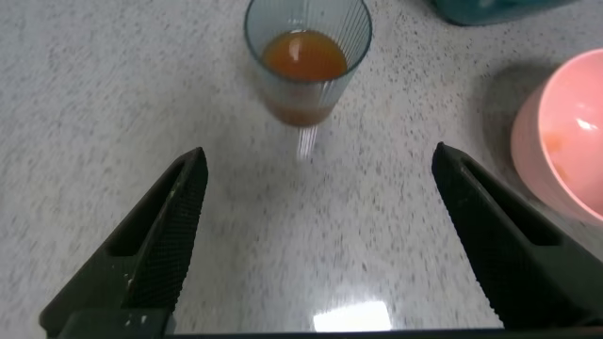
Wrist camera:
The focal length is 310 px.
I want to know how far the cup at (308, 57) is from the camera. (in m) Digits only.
0.24
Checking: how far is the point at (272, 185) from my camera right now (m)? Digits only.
0.28
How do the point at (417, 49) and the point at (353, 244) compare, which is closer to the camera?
point at (353, 244)
